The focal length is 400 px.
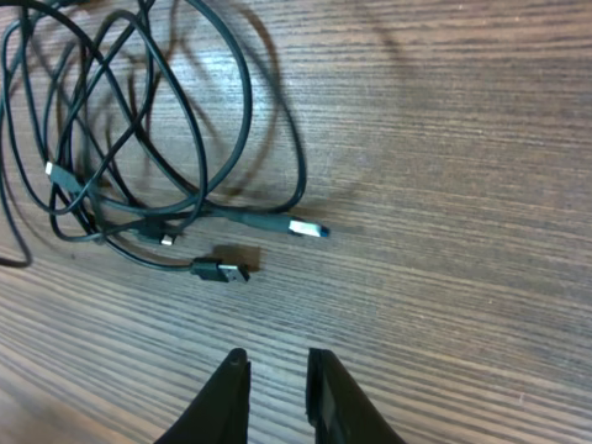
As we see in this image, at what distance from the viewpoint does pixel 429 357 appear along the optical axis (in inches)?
6.87

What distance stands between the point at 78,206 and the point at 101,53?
0.309 feet

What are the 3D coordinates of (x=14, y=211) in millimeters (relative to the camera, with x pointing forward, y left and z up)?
(284, 206, 8)

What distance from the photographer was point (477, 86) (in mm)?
147

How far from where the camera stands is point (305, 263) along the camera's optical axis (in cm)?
19.1

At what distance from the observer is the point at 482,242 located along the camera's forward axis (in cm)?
15.7

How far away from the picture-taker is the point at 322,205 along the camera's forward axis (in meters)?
0.18

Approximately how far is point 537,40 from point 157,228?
0.636 ft

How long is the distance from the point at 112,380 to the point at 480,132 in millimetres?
271

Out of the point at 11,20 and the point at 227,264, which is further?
the point at 11,20

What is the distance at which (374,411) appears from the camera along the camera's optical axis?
65 mm

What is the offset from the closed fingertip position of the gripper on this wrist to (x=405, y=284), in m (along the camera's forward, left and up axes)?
(0.078, -0.050, 0.008)

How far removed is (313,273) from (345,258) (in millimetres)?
18

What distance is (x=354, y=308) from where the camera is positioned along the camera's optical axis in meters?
0.18

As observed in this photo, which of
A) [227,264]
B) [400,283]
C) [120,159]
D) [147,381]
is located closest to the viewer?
[400,283]

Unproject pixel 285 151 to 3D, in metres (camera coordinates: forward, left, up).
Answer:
(0.184, 0.005, 0.033)

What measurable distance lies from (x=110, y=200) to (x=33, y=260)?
102 millimetres

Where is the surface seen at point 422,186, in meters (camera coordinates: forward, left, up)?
(0.162, -0.051, 0.014)

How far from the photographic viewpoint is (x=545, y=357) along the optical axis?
0.15m

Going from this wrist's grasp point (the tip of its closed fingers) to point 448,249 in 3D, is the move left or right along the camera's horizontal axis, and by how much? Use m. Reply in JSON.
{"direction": "right", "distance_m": 0.064}

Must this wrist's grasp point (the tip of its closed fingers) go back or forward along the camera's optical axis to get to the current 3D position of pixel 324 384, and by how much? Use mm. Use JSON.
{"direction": "back", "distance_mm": 19}

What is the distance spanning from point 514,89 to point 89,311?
27.5 centimetres

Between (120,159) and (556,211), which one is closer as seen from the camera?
(556,211)

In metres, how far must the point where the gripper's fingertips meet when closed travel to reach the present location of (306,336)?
0.11

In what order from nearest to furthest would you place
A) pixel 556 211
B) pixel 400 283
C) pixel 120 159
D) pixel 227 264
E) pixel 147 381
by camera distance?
pixel 556 211, pixel 400 283, pixel 227 264, pixel 120 159, pixel 147 381

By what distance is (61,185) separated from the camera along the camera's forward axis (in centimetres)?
24.7
